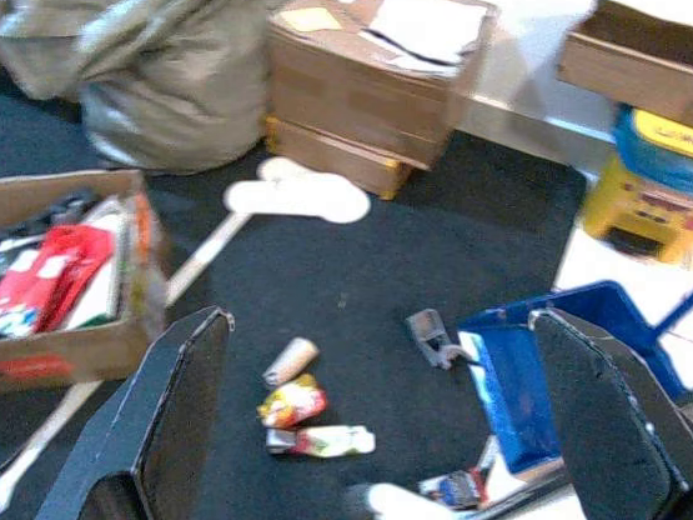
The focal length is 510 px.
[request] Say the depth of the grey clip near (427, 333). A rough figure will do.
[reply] about 34 in
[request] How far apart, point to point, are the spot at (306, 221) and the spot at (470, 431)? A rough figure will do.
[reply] about 20 in
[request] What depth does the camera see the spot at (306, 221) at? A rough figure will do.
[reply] about 41 in
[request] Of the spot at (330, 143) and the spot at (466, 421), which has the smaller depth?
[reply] the spot at (466, 421)
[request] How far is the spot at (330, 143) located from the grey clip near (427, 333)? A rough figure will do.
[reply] about 17 in
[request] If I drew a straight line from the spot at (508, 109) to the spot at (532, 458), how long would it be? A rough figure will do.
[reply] about 29 in
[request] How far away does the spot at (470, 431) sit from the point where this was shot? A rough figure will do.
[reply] about 31 in
